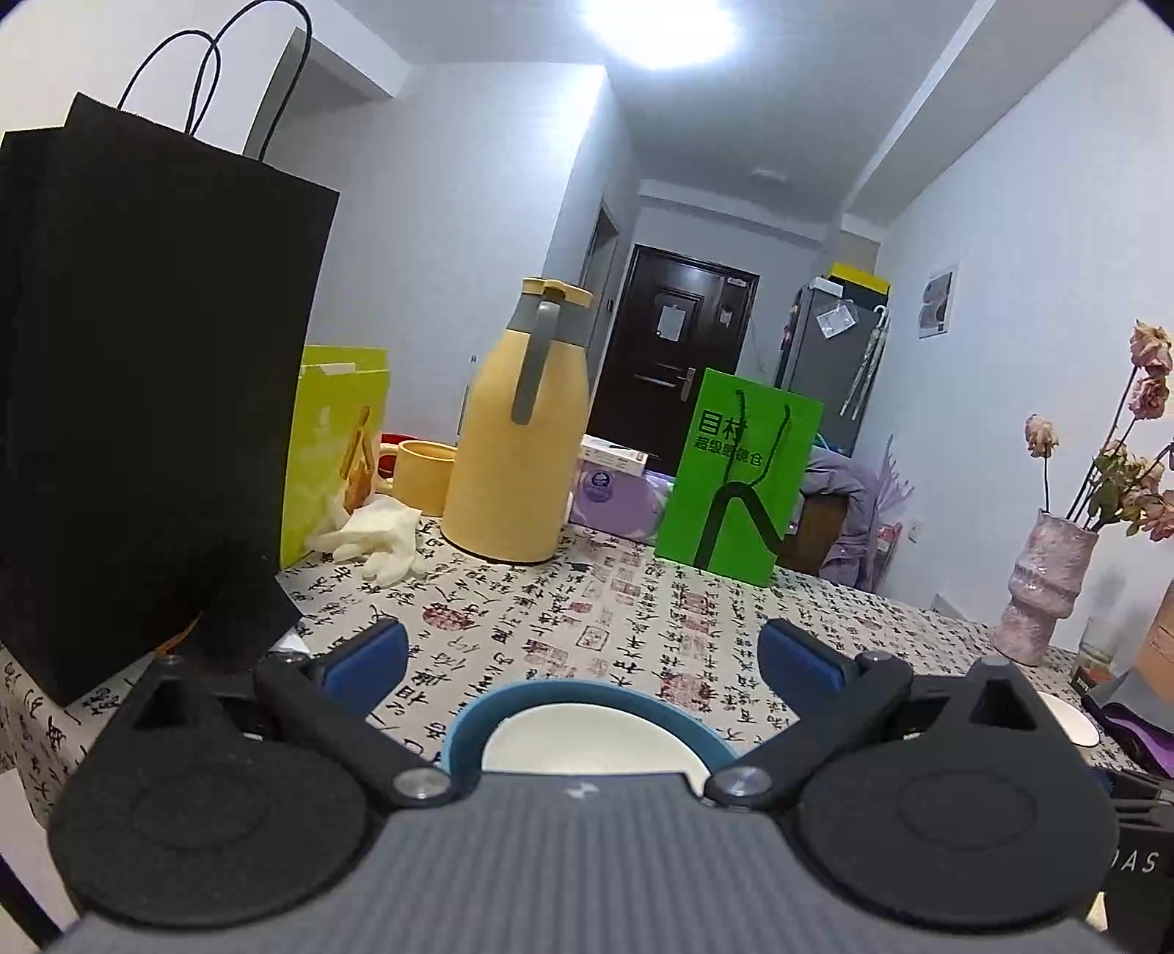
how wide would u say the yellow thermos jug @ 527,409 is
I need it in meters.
0.138 meters, roughly.
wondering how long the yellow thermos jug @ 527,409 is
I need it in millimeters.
Roughly 320 millimeters at its longest.
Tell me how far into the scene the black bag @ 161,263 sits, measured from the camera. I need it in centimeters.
It's 21.9 centimeters away.
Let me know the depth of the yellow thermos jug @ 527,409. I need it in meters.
Roughly 0.562 meters from the viewpoint.
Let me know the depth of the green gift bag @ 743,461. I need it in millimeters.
I'd estimate 747 millimeters.
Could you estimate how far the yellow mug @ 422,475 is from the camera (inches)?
It's 27.3 inches away.
